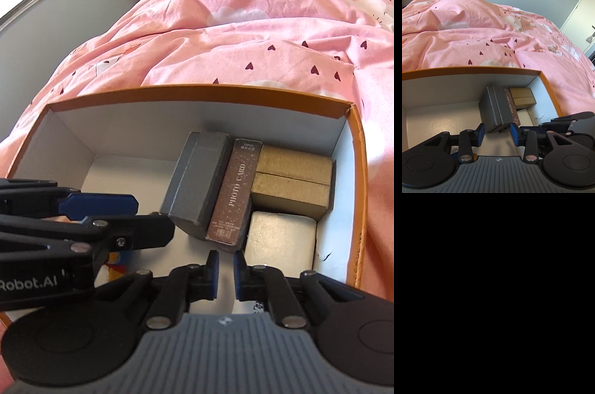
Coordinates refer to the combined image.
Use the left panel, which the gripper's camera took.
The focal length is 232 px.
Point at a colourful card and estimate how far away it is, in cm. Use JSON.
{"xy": [115, 267], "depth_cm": 18.2}
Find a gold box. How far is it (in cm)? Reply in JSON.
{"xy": [292, 178], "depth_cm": 17.0}
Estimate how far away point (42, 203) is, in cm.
11.1
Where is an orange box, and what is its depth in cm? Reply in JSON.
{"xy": [199, 88], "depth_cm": 14.6}
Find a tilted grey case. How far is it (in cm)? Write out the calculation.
Location: (197, 181)
Endpoints: (172, 174), (219, 188)
Size in the image = sqrt((219 - 172)^2 + (188 - 174)^2) = 49 px
Real size: about 3.7 cm
Depth = focal length * real size / size in the image = 232 * 3.7 / 49 = 17.5 cm
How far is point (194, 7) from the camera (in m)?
0.368
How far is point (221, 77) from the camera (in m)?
0.246
